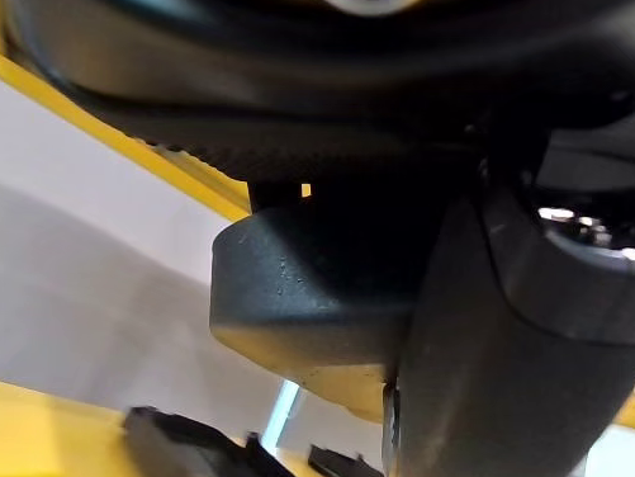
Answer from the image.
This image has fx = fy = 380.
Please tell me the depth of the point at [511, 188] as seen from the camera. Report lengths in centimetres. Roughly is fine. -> ~5 centimetres
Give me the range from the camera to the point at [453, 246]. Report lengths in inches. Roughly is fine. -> ~2 inches
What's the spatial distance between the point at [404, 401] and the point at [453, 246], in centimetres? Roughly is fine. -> ~3 centimetres
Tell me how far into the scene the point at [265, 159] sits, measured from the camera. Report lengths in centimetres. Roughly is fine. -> ~8 centimetres
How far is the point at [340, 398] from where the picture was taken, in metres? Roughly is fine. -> ~0.11 metres
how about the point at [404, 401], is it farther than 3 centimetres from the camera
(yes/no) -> yes
